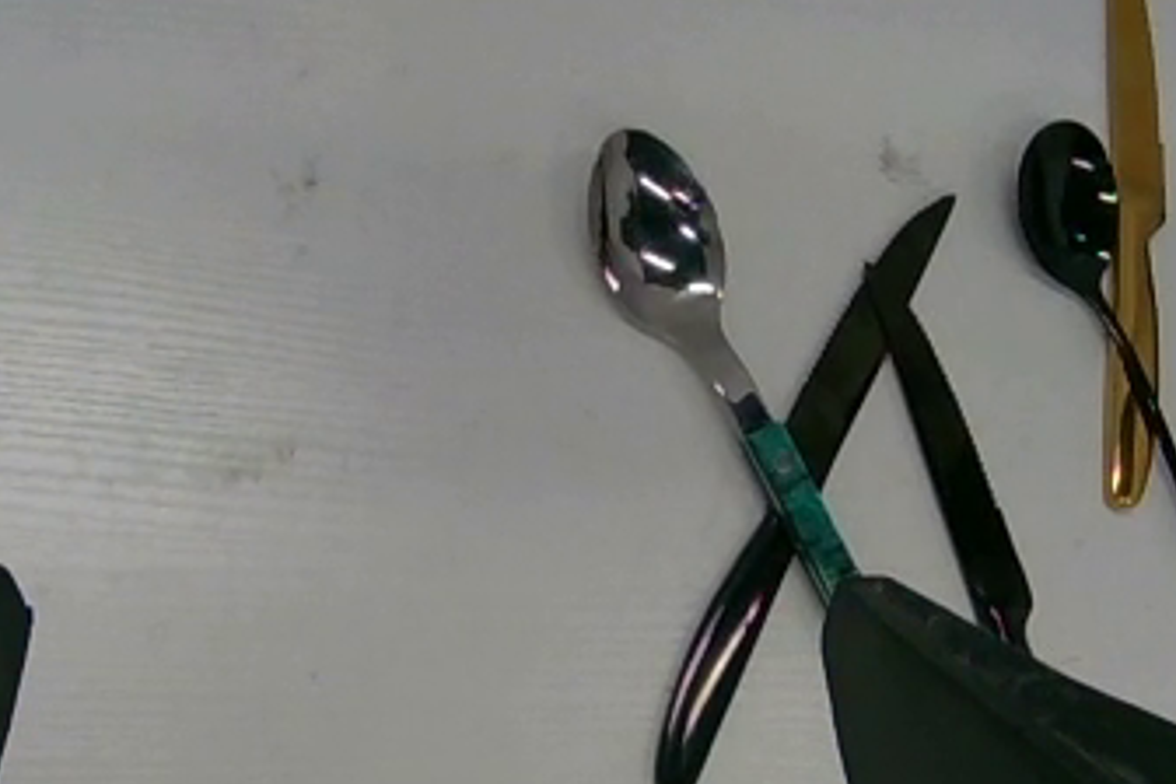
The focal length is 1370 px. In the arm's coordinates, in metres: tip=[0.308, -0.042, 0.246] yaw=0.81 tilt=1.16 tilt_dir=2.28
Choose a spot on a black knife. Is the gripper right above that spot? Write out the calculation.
Black knife: pixel (722, 642)
Where the gripper would land: (264, 729)
Error right in the picture ≈ 0.128 m
Error up in the picture ≈ 0.027 m
Picture right, in the arm's axes = (cos(yaw), sin(yaw)) = (cos(0.81), sin(0.81)) = (0.689, 0.724)
Picture up, in the arm's axes = (-sin(yaw), cos(yaw)) = (-0.724, 0.689)
Move = error right × picture right + error up × picture up = 0.128 × (0.689, 0.724) + 0.027 × (-0.724, 0.689) = (0.069, 0.111) m
New position = tip + move = (0.308, -0.042) + (0.069, 0.111) = (0.377, 0.069) m
Length of the move = √(0.069² + 0.111²) = 0.131 m
Lined up (within 0.02 m)? 0.131 ≥ 0.02, so no
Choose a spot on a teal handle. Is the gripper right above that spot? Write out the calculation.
Teal handle: pixel (792, 491)
Where the gripper would land: (264, 729)
Error right in the picture ≈ 0.147 m
Error up in the picture ≈ 0.069 m
Picture right, in the arm's axes = (cos(yaw), sin(yaw)) = (cos(0.81), sin(0.81)) = (0.689, 0.724)
Picture up, in the arm's axes = (-sin(yaw), cos(yaw)) = (-0.724, 0.689)
Move = error right × picture right + error up × picture up = 0.147 × (0.689, 0.724) + 0.069 × (-0.724, 0.689) = (0.051, 0.154) m
New position = tip + move = (0.308, -0.042) + (0.051, 0.154) = (0.359, 0.112) m
Length of the move = √(0.051² + 0.154²) = 0.162 m
Lined up (within 0.02 m)? 0.162 ≥ 0.02, so no
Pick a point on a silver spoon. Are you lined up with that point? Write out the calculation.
Silver spoon: pixel (652, 222)
Where the gripper would land: (264, 729)
Error right in the picture ≈ 0.103 m
Error up in the picture ≈ 0.145 m
Picture right, in the arm's axes = (cos(yaw), sin(yaw)) = (cos(0.81), sin(0.81)) = (0.689, 0.724)
Picture up, in the arm's axes = (-sin(yaw), cos(yaw)) = (-0.724, 0.689)
Move = error right × picture right + error up × picture up = 0.103 × (0.689, 0.724) + 0.145 × (-0.724, 0.689) = (-0.034, 0.174) m
New position = tip + move = (0.308, -0.042) + (-0.034, 0.174) = (0.274, 0.132) m
Length of the move = √((-0.034)² + 0.174²) = 0.177 m
Lined up (within 0.02 m)? 0.177 ≥ 0.02, so no
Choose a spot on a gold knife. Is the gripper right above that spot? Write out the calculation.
Gold knife: pixel (1135, 145)
Where the gripper would land: (264, 729)
Error right in the picture ≈ 0.284 m
Error up in the picture ≈ 0.200 m
Picture right, in the arm's axes = (cos(yaw), sin(yaw)) = (cos(0.81), sin(0.81)) = (0.689, 0.724)
Picture up, in the arm's axes = (-sin(yaw), cos(yaw)) = (-0.724, 0.689)
Move = error right × picture right + error up × picture up = 0.284 × (0.689, 0.724) + 0.200 × (-0.724, 0.689) = (0.051, 0.343) m
New position = tip + move = (0.308, -0.042) + (0.051, 0.343) = (0.359, 0.301) m
Length of the move = √(0.051² + 0.343²) = 0.347 m
Lined up (within 0.02 m)? 0.347 ≥ 0.02, so no
